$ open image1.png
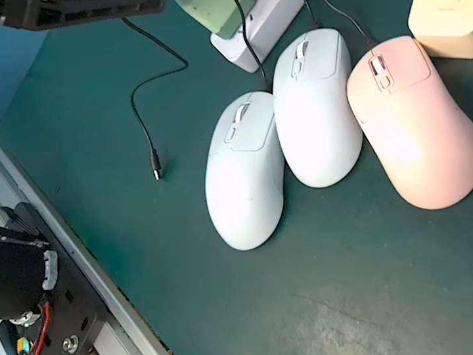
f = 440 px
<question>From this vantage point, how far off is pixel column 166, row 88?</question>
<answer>45.5 cm</answer>
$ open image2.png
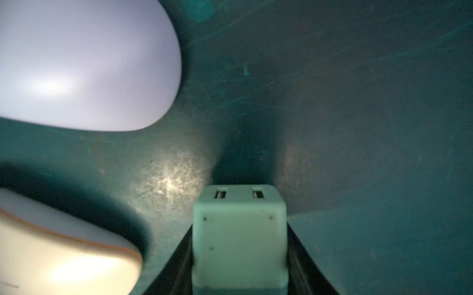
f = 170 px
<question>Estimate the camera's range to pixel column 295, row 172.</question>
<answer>9.9 cm</answer>
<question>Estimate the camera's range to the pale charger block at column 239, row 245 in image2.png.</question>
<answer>7.2 cm</answer>
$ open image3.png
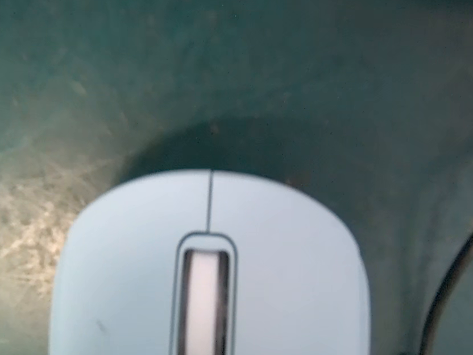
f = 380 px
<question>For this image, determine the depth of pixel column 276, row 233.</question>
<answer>6.8 cm</answer>
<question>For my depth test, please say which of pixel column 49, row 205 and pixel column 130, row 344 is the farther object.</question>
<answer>pixel column 49, row 205</answer>
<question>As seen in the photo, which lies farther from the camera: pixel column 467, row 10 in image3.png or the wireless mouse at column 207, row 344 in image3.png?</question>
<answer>pixel column 467, row 10 in image3.png</answer>
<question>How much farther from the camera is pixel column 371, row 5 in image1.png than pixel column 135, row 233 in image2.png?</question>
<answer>21.2 cm</answer>
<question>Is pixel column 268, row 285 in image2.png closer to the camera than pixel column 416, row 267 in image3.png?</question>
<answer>yes</answer>
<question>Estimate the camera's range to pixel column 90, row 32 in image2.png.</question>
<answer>5.2 cm</answer>
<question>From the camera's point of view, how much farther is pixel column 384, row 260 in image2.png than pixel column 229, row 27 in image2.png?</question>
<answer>4.4 cm</answer>
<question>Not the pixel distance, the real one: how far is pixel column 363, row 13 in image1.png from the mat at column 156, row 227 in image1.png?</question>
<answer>24.3 cm</answer>
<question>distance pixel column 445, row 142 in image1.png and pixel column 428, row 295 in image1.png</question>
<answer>8.4 cm</answer>
